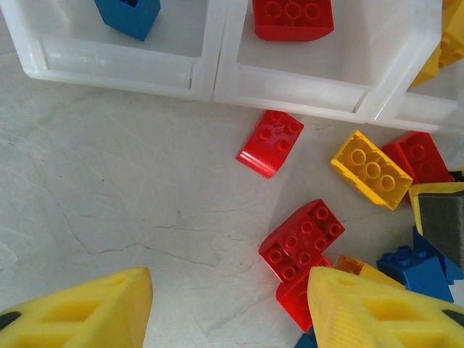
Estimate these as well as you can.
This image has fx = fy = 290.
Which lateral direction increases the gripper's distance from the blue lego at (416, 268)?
left

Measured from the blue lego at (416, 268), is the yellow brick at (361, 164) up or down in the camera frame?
up

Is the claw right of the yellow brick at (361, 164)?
Nope

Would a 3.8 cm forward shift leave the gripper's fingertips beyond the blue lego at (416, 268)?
Nope

